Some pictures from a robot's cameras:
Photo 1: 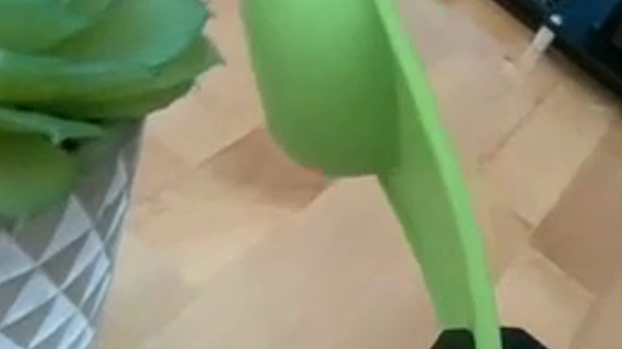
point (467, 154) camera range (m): 0.45
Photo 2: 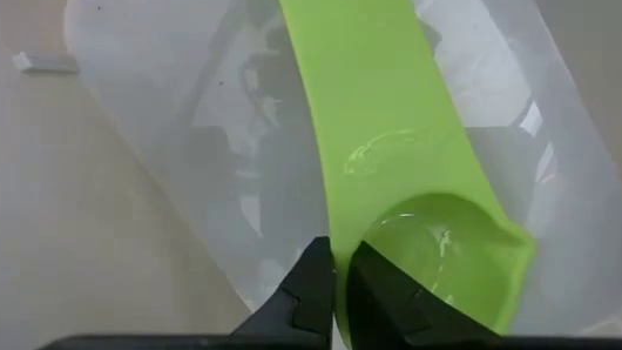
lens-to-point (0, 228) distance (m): 0.13
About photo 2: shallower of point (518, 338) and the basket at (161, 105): point (518, 338)
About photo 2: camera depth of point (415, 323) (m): 0.06
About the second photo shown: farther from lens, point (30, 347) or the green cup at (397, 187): point (30, 347)
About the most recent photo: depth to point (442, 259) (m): 0.12
